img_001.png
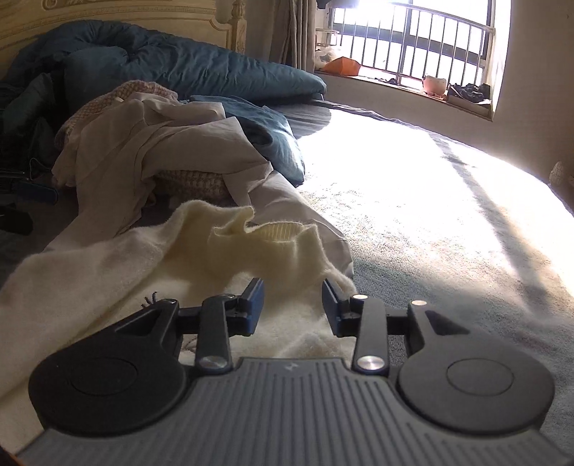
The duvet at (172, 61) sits 72.8 cm from the camera.
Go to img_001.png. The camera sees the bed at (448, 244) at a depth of 36.8 cm.
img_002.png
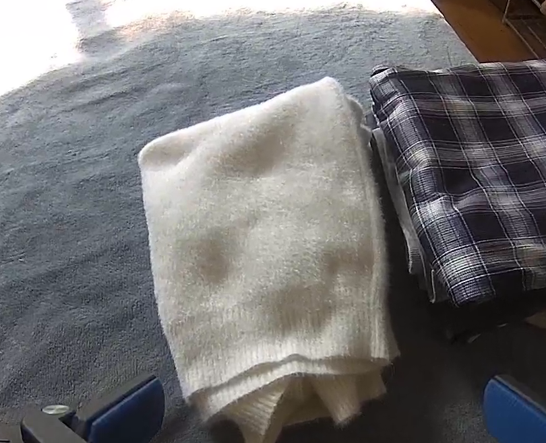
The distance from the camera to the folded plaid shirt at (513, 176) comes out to 40.2 cm.
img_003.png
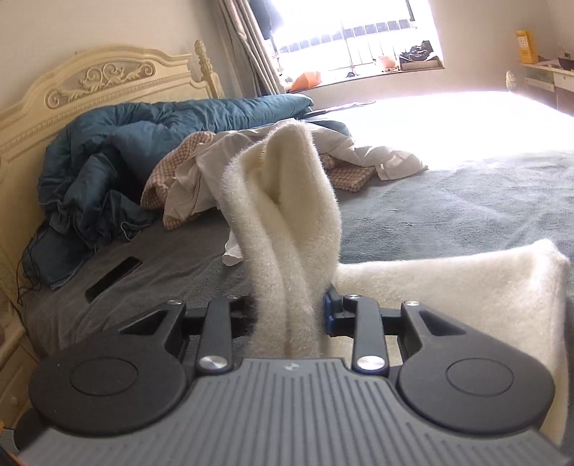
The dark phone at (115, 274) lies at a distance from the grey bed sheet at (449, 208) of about 68.4 cm.
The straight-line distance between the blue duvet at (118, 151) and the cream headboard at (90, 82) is 66.1 cm.
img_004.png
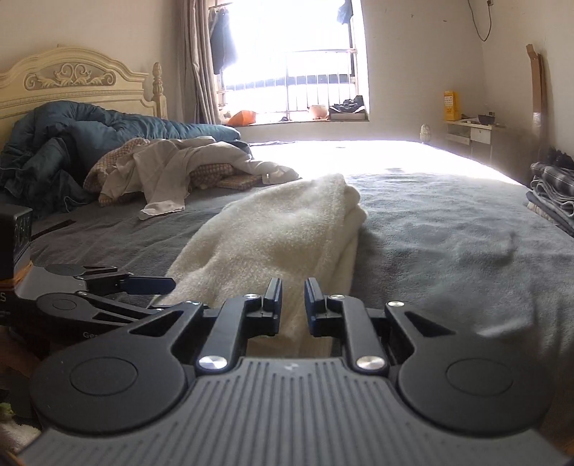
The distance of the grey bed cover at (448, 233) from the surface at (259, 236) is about 28.8 cm.
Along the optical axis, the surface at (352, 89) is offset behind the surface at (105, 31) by 166.2 cm.
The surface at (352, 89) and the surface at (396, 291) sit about 314.8 cm from each other.
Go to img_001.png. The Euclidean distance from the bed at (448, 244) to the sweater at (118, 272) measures 44.9 cm.
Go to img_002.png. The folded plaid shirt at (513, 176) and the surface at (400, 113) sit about 11.5 cm from each other.
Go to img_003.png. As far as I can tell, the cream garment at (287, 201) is 13.5 cm from the camera.
